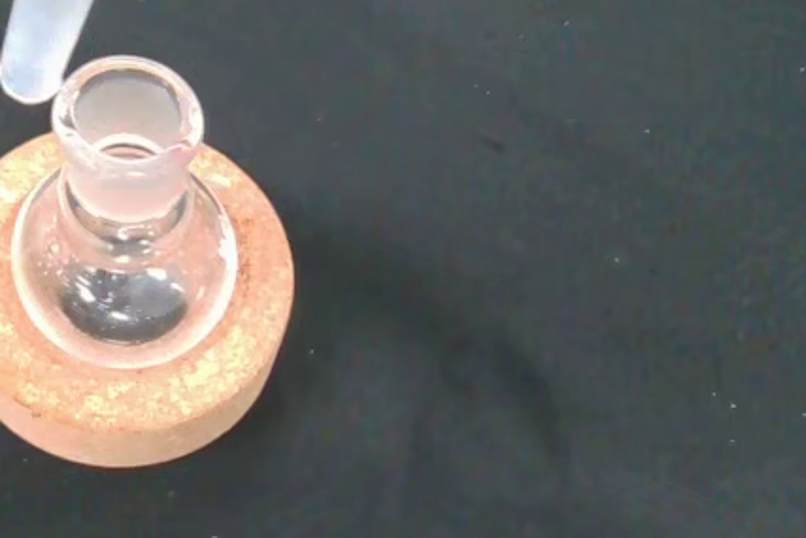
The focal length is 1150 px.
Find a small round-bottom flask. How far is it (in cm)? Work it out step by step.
Pixel: (117, 272)
Opposite edges: (0, 419), (231, 163)
Apparent size = √((231 − 0)² + (419 − 163)²) = 345 px
Physical size ≈ 8.1 cm
Distance from the camera = focal length × physical size ÷ apparent size = 1150 × 8.1 ÷ 345 = 27.0 cm
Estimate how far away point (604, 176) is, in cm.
33.4
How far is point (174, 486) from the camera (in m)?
0.274
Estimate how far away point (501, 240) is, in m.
0.319
